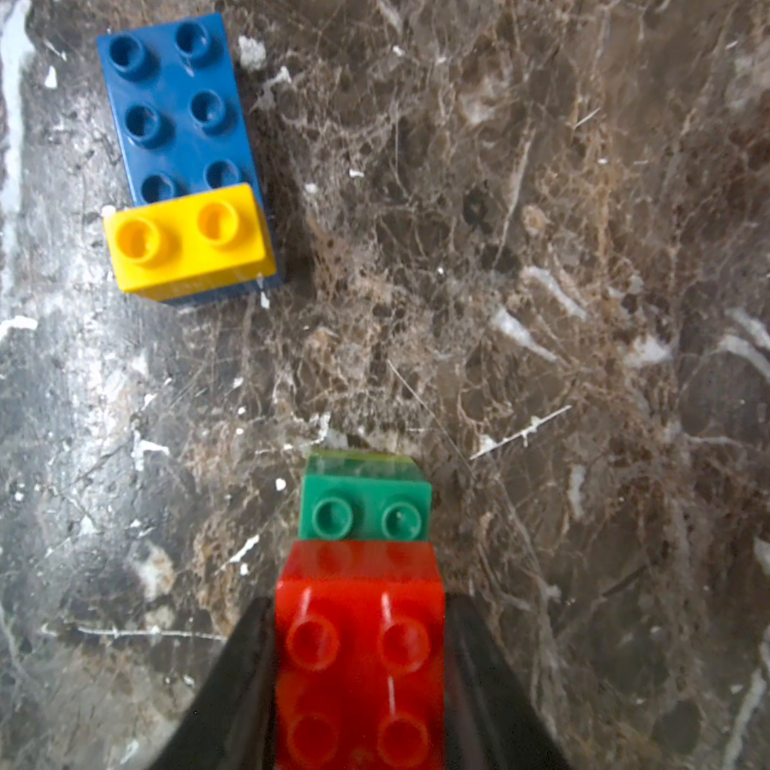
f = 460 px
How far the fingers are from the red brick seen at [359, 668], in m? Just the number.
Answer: 0.013
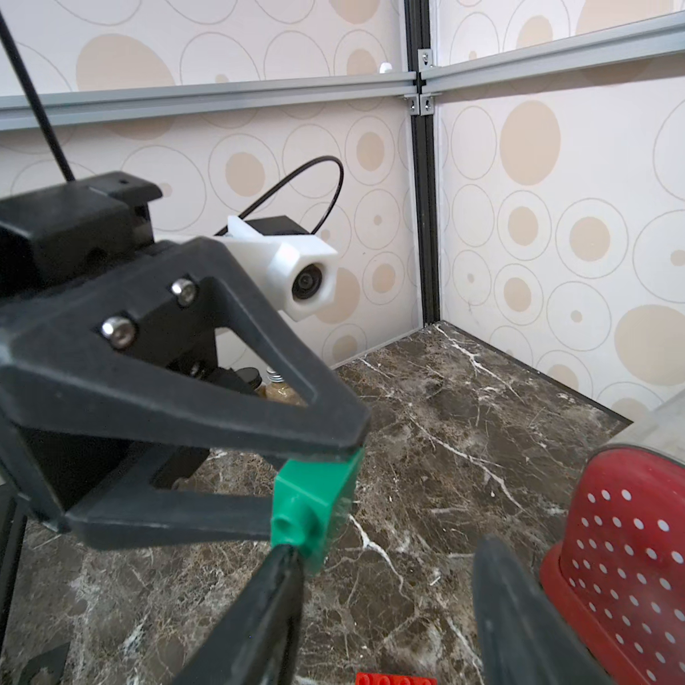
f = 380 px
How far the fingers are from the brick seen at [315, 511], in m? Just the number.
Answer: 0.023
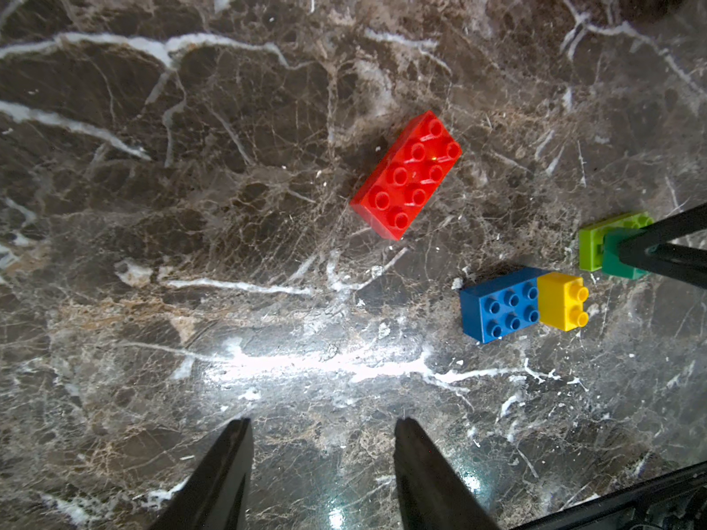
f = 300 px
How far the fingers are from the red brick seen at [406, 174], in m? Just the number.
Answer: 0.126
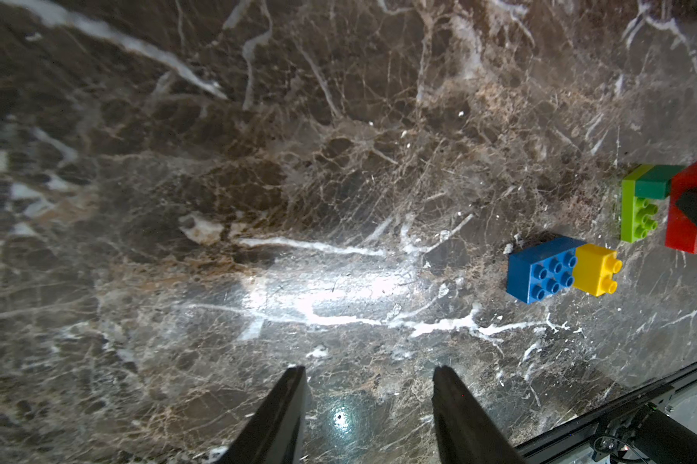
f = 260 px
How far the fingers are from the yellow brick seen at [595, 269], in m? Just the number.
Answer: 0.195
